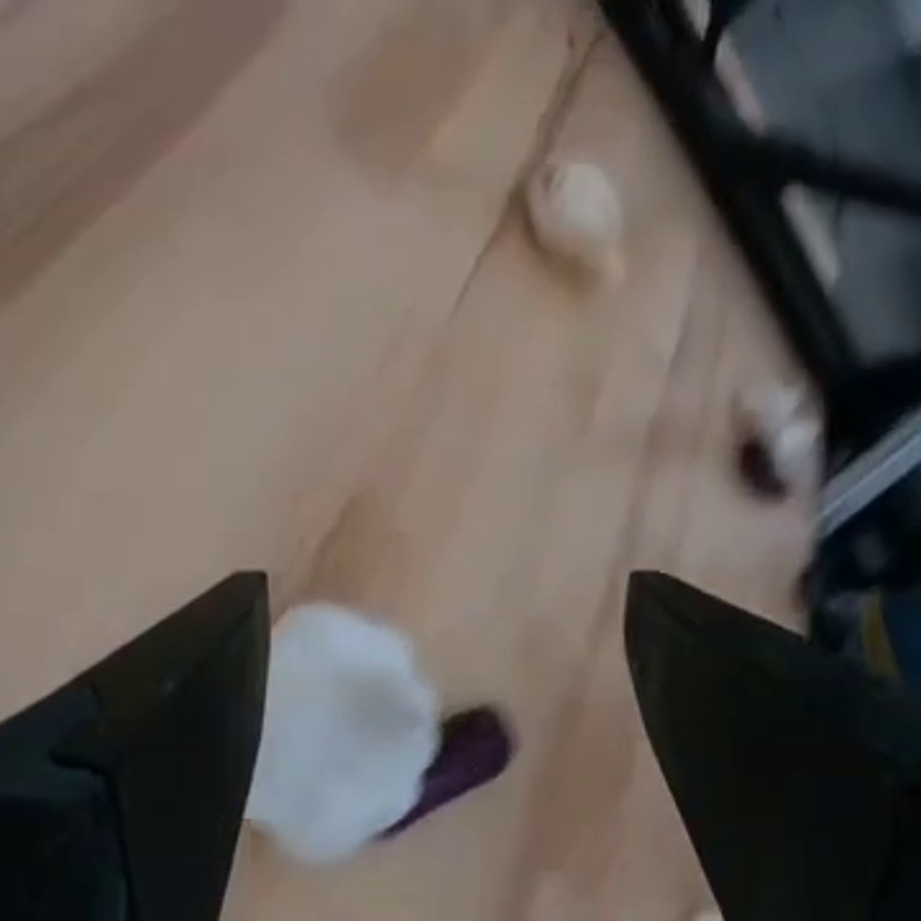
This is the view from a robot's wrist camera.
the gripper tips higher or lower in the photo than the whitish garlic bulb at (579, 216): Lower.
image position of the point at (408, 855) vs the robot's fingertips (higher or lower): Lower.
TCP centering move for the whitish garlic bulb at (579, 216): Right 75 millimeters / up 36 millimeters.
